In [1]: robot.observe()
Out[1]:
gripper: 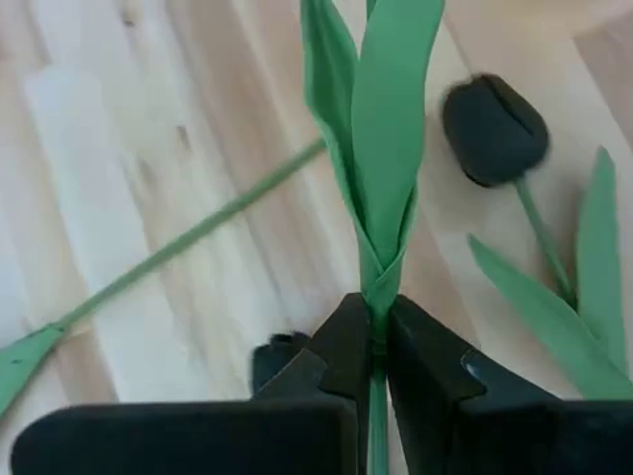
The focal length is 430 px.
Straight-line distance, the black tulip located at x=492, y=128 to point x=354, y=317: 10.7 centimetres.
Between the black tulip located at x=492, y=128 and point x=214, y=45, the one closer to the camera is the black tulip located at x=492, y=128.
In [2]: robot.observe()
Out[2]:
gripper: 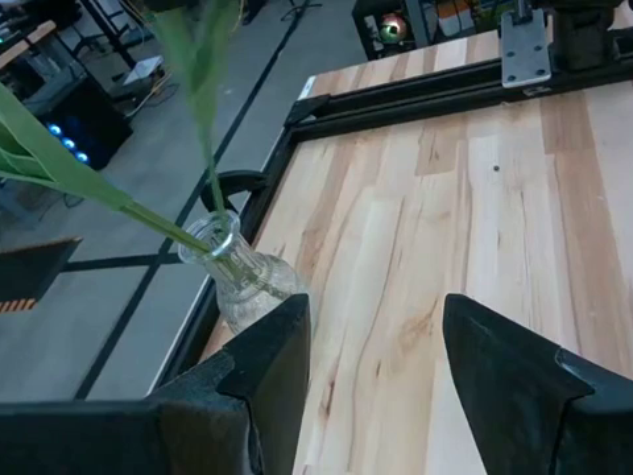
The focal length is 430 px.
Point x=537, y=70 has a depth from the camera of 46.6 centimetres.
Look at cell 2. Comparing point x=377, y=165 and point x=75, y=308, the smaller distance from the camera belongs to point x=377, y=165.
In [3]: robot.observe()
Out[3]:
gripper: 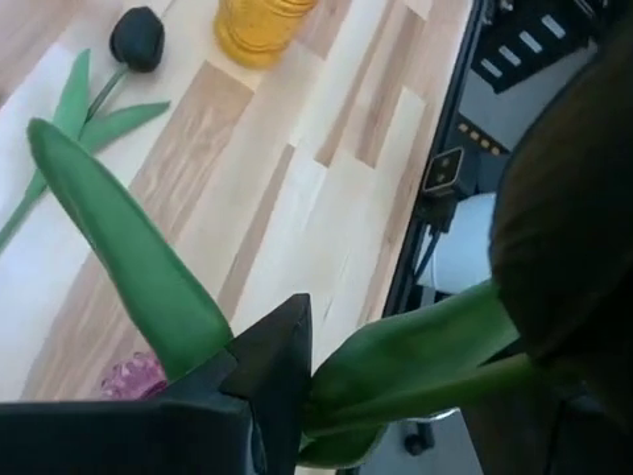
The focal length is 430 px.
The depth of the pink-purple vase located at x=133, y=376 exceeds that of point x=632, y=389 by 24.5 centimetres.
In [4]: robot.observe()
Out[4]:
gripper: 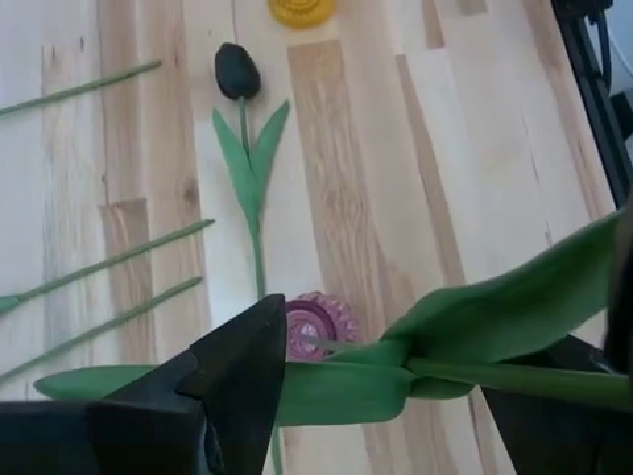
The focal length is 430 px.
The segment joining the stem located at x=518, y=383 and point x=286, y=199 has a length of 27.9 centimetres.
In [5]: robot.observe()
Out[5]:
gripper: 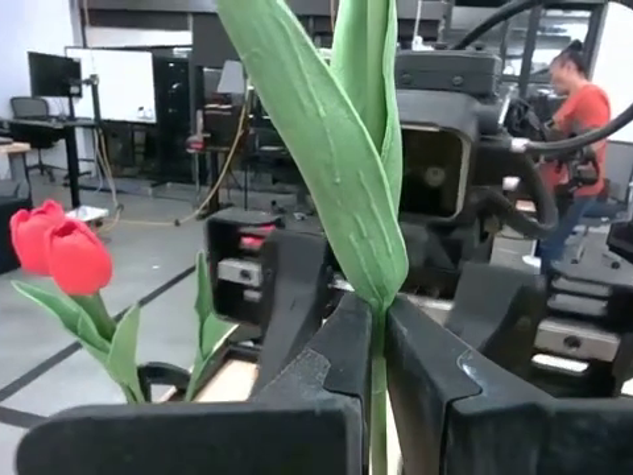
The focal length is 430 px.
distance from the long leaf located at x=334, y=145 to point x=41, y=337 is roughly 273.2 centimetres
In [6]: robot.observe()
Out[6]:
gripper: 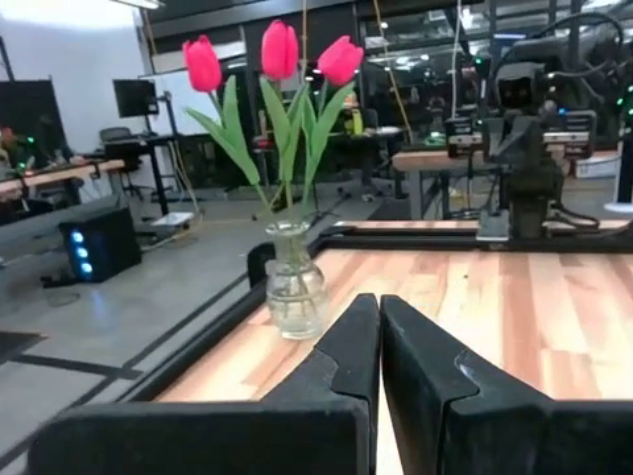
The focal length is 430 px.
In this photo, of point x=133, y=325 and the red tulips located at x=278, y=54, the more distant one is point x=133, y=325.
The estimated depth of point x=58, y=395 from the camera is 197.6 centimetres.
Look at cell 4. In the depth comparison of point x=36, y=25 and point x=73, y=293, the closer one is point x=73, y=293.
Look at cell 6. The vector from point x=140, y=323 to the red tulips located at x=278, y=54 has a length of 252.4 centimetres.
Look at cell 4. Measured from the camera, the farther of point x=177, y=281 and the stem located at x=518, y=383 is point x=177, y=281.
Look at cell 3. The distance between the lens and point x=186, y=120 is 33.8 centimetres.
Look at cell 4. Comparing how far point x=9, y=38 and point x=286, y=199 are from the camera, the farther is point x=9, y=38.
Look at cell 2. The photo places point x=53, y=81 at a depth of 327.2 centimetres.
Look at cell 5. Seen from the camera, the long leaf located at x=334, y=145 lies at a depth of 9.1 centimetres.
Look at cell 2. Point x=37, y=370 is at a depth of 196.0 centimetres.
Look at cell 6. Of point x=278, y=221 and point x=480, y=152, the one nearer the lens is point x=278, y=221.
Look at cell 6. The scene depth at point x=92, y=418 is 3.6 centimetres.
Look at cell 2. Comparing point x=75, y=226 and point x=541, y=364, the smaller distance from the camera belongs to point x=541, y=364.
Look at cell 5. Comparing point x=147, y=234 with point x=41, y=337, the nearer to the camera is point x=41, y=337.
